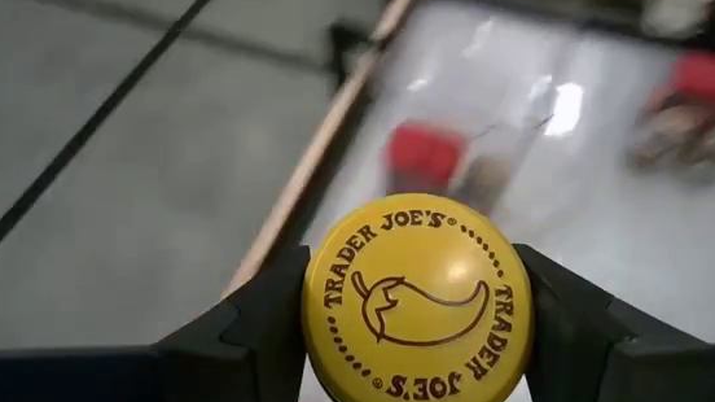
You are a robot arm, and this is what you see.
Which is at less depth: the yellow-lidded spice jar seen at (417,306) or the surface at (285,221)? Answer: The yellow-lidded spice jar seen at (417,306)
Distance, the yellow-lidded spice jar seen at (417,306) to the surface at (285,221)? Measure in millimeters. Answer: 355 millimeters
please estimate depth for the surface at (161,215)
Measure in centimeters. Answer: 145.9 centimeters
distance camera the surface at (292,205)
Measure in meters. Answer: 0.431 meters
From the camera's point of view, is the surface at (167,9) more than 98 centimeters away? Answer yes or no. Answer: Yes
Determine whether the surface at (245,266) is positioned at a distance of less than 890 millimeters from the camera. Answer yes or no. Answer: Yes
